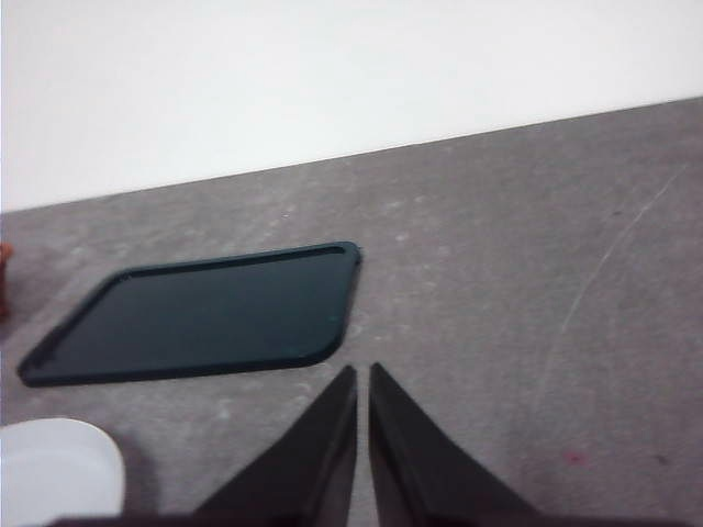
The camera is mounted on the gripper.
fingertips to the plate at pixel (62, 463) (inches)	11
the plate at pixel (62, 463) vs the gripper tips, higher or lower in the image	lower
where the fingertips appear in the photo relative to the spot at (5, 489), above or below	above
